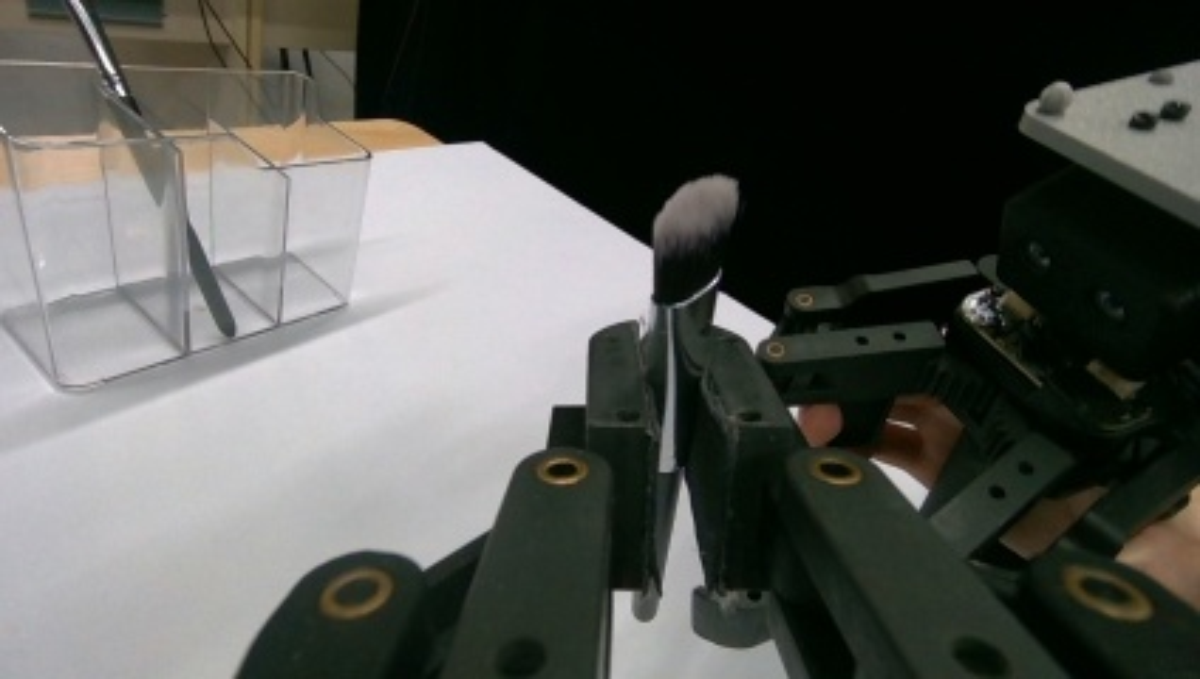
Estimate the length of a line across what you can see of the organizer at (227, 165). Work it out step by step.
Actual span ≈ 11.9 cm
Edge pixels: (185, 69), (185, 355)
Span in pixels = 355 - 69 = 286 px
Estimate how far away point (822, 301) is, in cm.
18.3
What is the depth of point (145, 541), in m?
0.198
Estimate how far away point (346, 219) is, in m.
0.289
